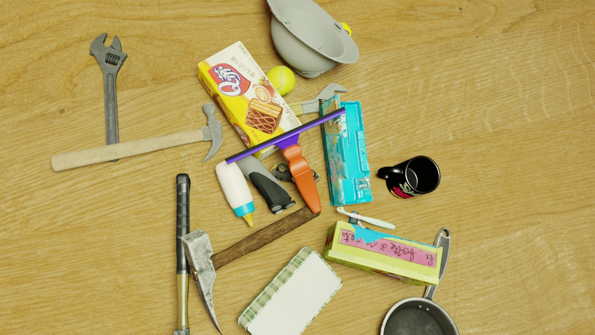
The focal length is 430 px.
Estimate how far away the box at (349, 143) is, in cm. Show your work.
Endpoints: (337, 94), (351, 204)
True size ≈ 23.4 cm
Apparent size = sqrt((351 - 337)^2 + (204 - 94)^2) = 111 px
Distance = focal length * true size / apparent size = 430 * 23.4 / 111 = 90.6 cm
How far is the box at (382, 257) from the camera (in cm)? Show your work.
Endpoints: (326, 239), (440, 269)
True size ≈ 24.0 cm
Apparent size = sqrt((440 - 326)^2 + (269 - 239)^2) = 118 px
Distance = focal length * true size / apparent size = 430 * 24.0 / 118 = 87.5 cm
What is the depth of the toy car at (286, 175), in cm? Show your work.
Endpoints: (272, 169), (319, 180)
True size ≈ 10.4 cm
Apparent size = sqrt((319 - 272)^2 + (180 - 169)^2) = 48 px
Distance = focal length * true size / apparent size = 430 * 10.4 / 48 = 93.2 cm
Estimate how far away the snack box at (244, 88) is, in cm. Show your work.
Endpoints: (215, 53), (274, 137)
True size ≈ 21.5 cm
Apparent size = sqrt((274 - 215)^2 + (137 - 53)^2) = 103 px
Distance = focal length * true size / apparent size = 430 * 21.5 / 103 = 89.8 cm
